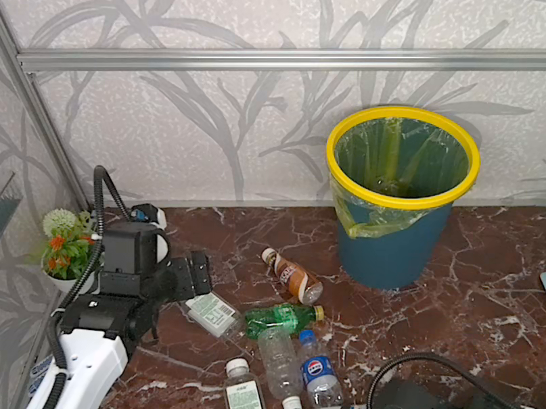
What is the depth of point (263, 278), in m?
1.100
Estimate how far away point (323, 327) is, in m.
1.019
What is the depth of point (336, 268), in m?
1.124
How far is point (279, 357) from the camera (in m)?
0.912
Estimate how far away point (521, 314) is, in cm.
104.4
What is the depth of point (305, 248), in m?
1.163
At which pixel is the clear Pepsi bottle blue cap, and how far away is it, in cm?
(318, 370), 89.5 cm
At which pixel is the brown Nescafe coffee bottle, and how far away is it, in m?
(293, 283), 1.028 m
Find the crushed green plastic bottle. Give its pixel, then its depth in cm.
(279, 315), 99.6 cm
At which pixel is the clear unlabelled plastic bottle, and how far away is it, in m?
(279, 347), 0.928 m
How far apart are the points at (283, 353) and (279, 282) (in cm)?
18.8
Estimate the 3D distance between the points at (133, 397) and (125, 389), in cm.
2.4
